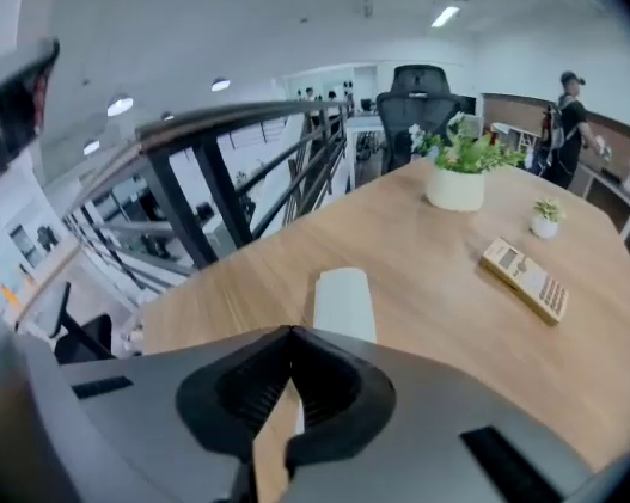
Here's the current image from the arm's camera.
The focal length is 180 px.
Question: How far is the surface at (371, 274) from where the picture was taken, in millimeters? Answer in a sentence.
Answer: Along the camera's viewing axis, the surface at (371, 274) is 243 mm out.

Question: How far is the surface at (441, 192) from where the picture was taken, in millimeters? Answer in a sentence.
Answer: Along the camera's viewing axis, the surface at (441, 192) is 317 mm out.

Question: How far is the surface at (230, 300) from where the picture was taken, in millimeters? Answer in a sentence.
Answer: Along the camera's viewing axis, the surface at (230, 300) is 233 mm out.

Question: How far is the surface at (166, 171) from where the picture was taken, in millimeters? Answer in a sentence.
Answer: Along the camera's viewing axis, the surface at (166, 171) is 264 mm out.

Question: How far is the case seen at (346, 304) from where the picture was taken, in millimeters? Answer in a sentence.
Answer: Along the camera's viewing axis, the case seen at (346, 304) is 186 mm out.

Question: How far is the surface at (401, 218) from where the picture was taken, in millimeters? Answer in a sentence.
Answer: Along the camera's viewing axis, the surface at (401, 218) is 326 mm out.

